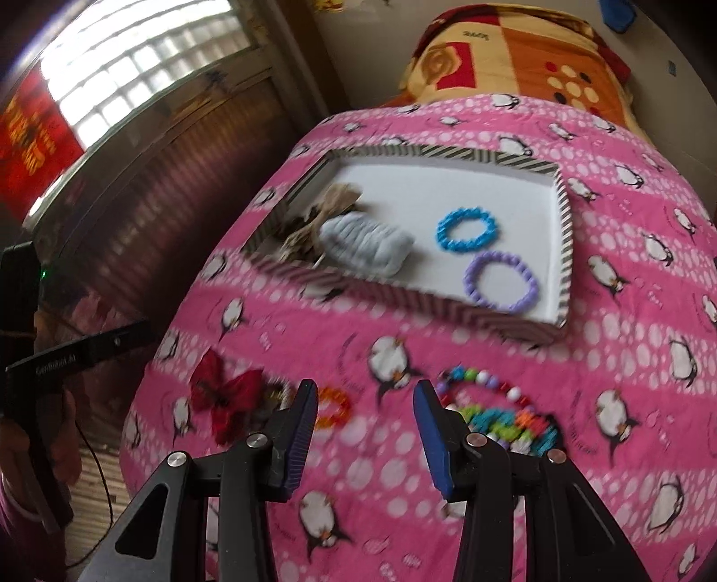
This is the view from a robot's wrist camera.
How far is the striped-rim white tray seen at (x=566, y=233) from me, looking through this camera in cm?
18.9 centimeters
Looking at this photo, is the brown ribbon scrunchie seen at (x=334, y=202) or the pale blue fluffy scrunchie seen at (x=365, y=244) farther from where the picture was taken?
the brown ribbon scrunchie
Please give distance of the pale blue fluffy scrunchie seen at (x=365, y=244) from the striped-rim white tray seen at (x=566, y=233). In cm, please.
18.6 centimeters
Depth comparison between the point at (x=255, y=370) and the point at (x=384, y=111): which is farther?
the point at (x=384, y=111)
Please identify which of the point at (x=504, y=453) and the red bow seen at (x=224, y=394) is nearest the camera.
the point at (x=504, y=453)
